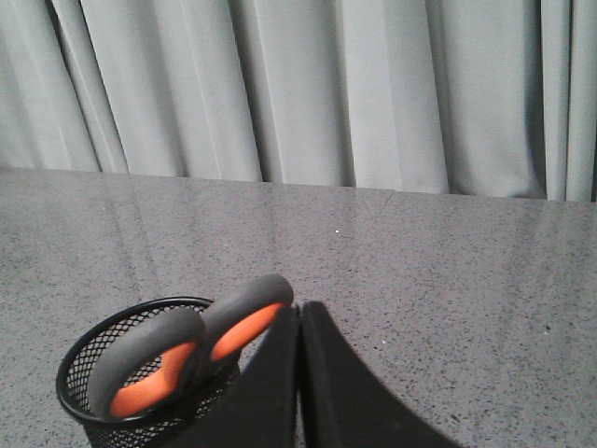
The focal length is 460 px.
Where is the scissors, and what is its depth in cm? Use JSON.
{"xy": [196, 344], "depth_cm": 15.9}
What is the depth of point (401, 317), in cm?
38.4
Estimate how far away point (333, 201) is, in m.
0.628
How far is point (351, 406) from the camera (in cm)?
7.0
